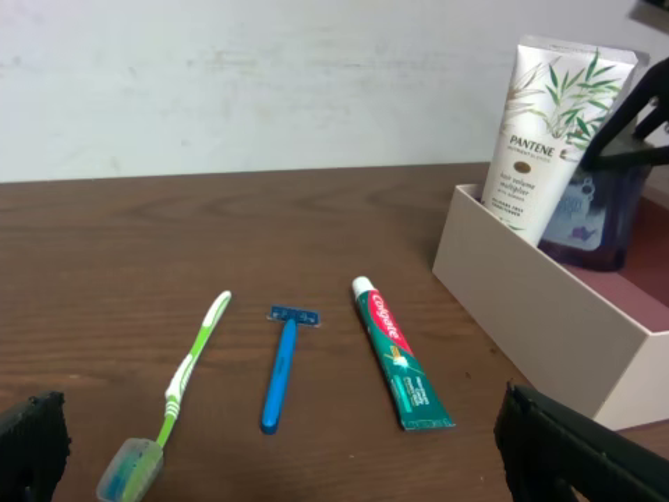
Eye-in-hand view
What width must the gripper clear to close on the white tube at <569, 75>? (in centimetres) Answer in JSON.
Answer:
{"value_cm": 6.0}
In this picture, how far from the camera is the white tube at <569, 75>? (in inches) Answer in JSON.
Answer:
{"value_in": 11.5}
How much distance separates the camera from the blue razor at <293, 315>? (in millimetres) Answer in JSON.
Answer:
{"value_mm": 365}
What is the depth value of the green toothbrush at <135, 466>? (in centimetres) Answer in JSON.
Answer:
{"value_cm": 24.6}
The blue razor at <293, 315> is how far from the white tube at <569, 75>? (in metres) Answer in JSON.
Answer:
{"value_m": 0.254}
